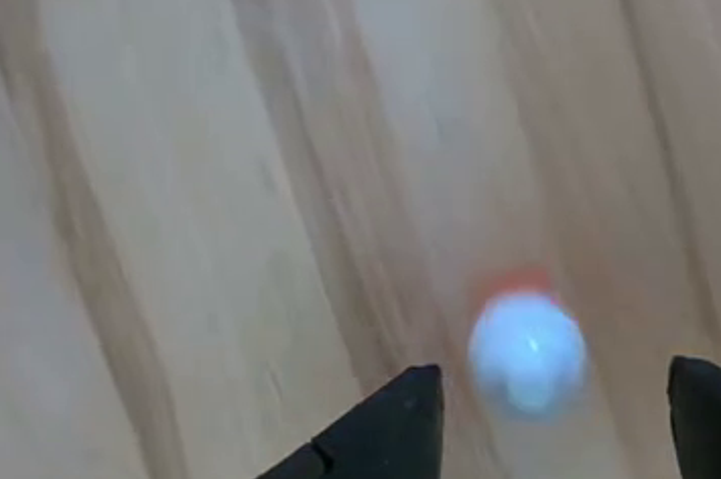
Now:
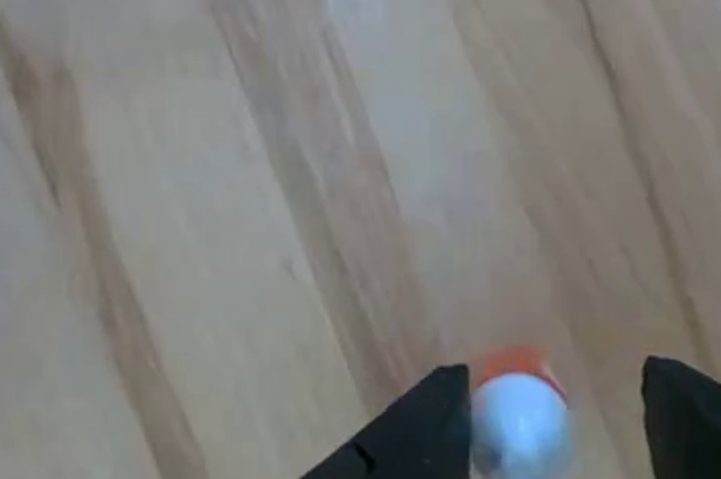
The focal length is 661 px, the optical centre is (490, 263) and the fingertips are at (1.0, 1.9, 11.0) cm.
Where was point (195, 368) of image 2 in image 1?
[161, 282]
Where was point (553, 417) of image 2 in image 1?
[564, 342]
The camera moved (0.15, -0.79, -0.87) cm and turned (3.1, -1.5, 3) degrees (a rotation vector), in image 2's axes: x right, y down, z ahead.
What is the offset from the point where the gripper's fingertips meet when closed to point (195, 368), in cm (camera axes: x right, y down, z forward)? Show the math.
In image 1: (161, 282)
Lens distortion: small
Corrected for the turn = (161, 282) rotated by (-3.1, 1.5, -3) degrees = (184, 334)
Parallax in y = 334 − 368 = -34 px
Pixels from centre = 334 − 263 = 71 px
Depth = (focal length × move down − pixels from centre × move ahead) / parallax = (661 × (-0.79) − 71 × (-0.87)) / (-34) = (-522.19 − (-61.77)) / (-34) = -460.42 / (-34) = 13.5 cm
Right of the camera = (x − centre x) × depth / focal length = (195 − 490) × 13.5 / 661 = -6.0 cm
Down from the camera = (y − centre y) × depth / focal length = (368 − 263) × 13.5 / 661 = 2.1 cm
From the fingertips = (right, down, depth) − fingertips = (-6.0, 2.1, 13.5) − (1.0, 1.9, 11.0) = (-7.0, 0.2, 2.5) cm
Would the fingertips close on that exact spot? no
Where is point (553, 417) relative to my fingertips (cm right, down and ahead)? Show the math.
In image 1: (564, 342)
Lens distortion: small
Corrected for the turn = (564, 342) rotated by (-3.1, 1.5, -3) degrees = (587, 374)
Parallax in y = 374 − 417 = -43 px
Pixels from centre = 374 − 263 = 111 px
Depth = (focal length × move down − pixels from centre × move ahead) / parallax = (661 × (-0.79) − 111 × (-0.87)) / (-43) = (-522.19 − (-96.57)) / (-43) = -425.62 / (-43) = 9.9 cm
Right of the camera = (x − centre x) × depth / focal length = (553 − 490) × 9.9 / 661 = 0.9 cm
Down from the camera = (y − centre y) × depth / focal length = (417 − 263) × 9.9 / 661 = 2.3 cm
From the fingertips = (right, down, depth) − fingertips = (0.9, 2.3, 9.9) − (1.0, 1.9, 11.0) = (-0.1, 0.4, -1.1) cm
Would the fingertips close on that exact spot? yes
